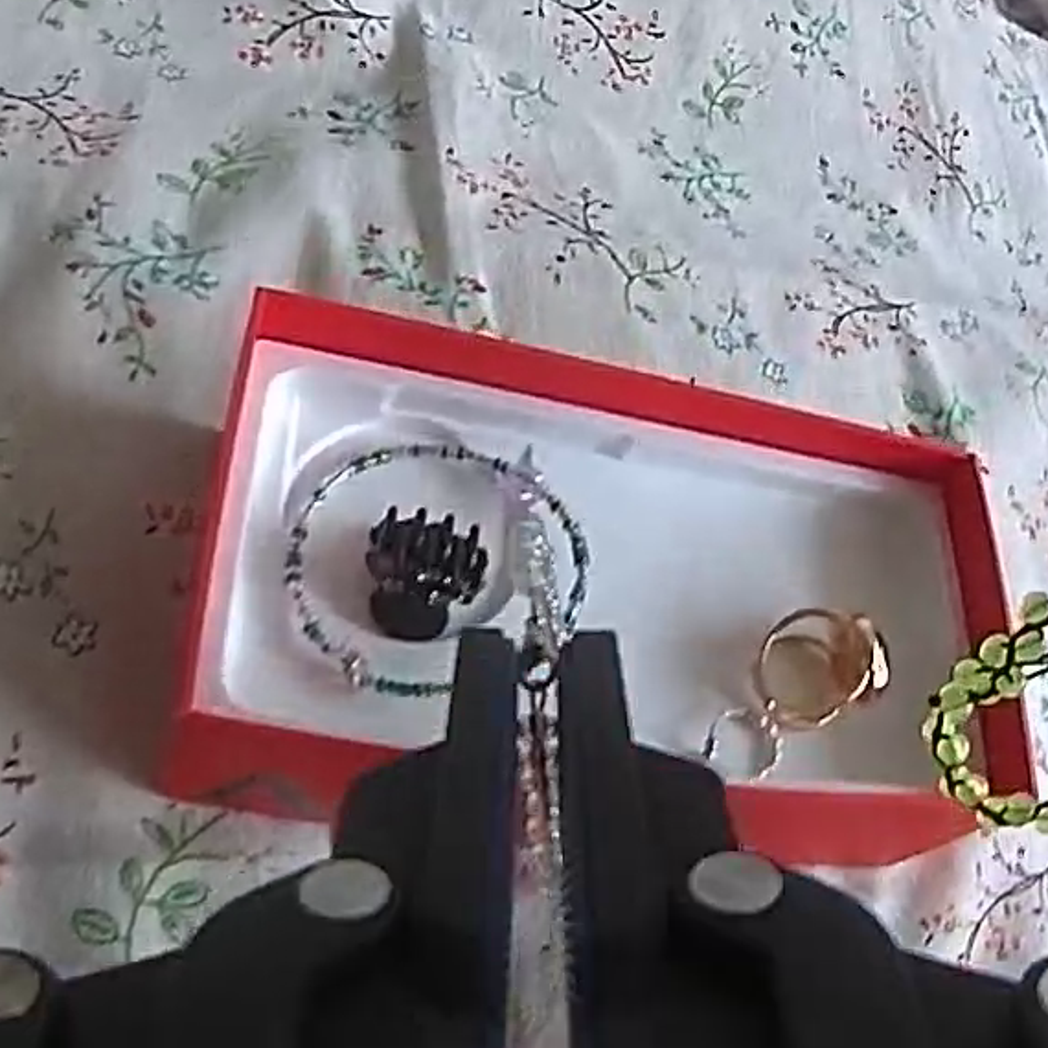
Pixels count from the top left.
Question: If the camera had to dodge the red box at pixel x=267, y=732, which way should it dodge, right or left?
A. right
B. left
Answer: A

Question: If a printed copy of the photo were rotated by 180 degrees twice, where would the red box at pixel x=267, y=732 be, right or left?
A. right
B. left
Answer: B

